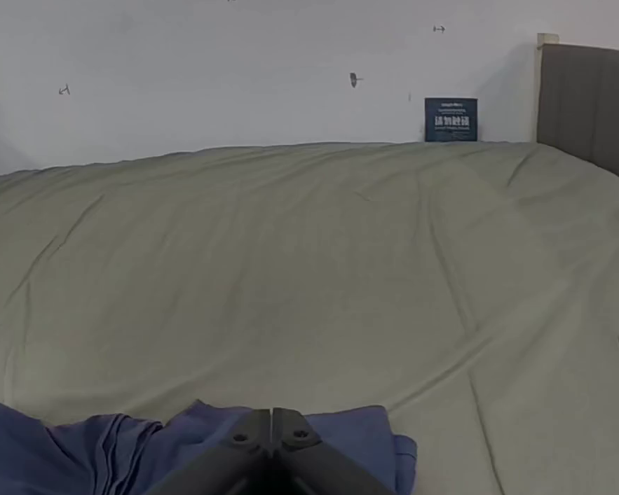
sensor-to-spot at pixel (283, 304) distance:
452 millimetres
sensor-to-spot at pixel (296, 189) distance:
773 millimetres
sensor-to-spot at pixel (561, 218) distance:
581 millimetres
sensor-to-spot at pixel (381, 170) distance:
855 millimetres
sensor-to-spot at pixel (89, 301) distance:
461 millimetres
